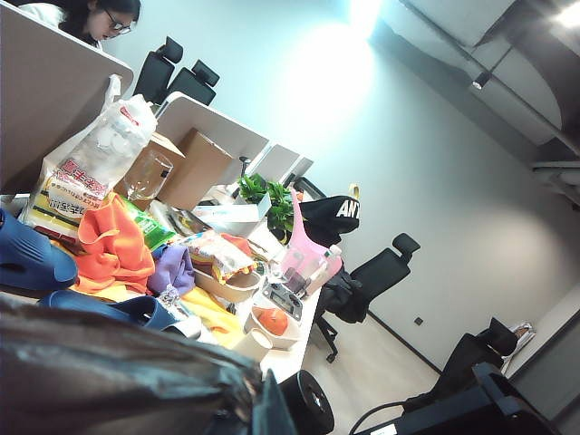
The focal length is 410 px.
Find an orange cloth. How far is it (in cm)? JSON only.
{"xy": [118, 258], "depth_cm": 78.4}
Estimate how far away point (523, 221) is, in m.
5.031
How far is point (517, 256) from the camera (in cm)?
507.0
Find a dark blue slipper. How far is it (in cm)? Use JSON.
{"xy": [33, 265], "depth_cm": 62.0}
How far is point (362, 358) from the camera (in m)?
3.917
